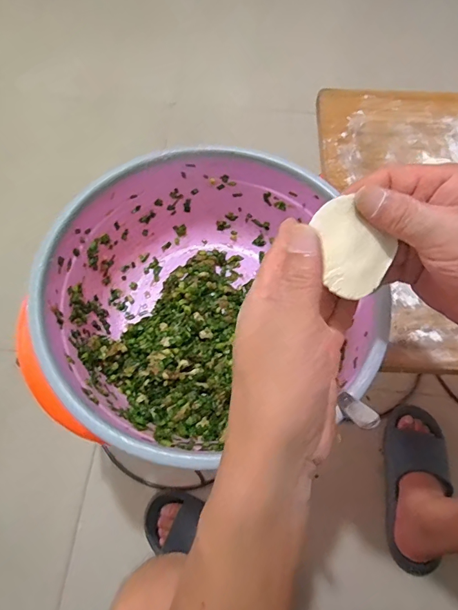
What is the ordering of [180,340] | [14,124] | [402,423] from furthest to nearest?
[14,124] → [402,423] → [180,340]

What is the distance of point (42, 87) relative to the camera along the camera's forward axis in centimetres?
137.0

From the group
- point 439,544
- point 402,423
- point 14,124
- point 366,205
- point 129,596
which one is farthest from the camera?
point 14,124

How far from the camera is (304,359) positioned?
0.209 m

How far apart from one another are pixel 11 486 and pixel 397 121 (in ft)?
3.095

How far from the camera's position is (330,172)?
0.499 meters

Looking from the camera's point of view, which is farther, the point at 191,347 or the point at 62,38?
the point at 62,38

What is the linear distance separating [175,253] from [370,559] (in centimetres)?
66.4

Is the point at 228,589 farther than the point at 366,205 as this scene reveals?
No

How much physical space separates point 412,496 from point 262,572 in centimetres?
58.9

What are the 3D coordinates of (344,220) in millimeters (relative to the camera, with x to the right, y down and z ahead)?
(71, -52, 255)

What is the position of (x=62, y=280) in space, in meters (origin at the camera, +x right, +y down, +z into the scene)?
(-0.150, -0.022, 0.372)

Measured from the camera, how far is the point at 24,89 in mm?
1335

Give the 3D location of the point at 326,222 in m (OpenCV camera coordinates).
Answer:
(0.060, -0.051, 0.255)

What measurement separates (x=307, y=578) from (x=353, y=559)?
9.1 centimetres

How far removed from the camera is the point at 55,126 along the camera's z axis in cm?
138.5

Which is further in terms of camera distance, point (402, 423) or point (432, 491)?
point (402, 423)

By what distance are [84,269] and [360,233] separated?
0.267 metres

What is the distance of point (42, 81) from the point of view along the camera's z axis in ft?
4.495

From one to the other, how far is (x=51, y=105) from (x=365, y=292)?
4.823ft

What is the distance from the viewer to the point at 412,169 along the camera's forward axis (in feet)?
0.820

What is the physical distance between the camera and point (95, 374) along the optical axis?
14.70 inches

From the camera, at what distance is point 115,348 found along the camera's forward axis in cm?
40.3
